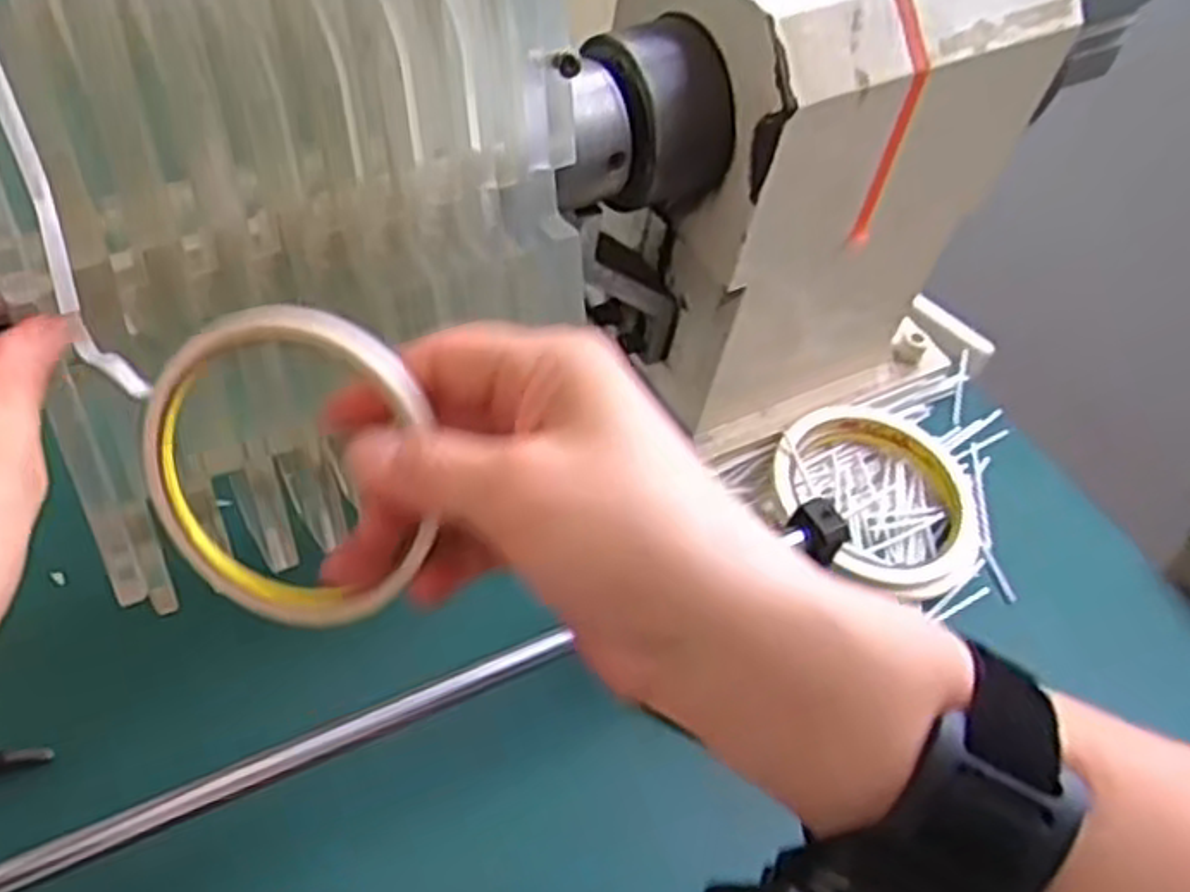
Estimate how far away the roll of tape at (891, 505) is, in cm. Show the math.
Opposite edges: (776, 500), (977, 501)
True size ≈ 8.9 cm
Size in the image = √((977 − 776)² + (501 − 500)²) = 201 px
Focal length ≈ 1060 px
Depth = focal length × true size / size in the image = 1060 × 8.9 / 201 = 46.9 cm
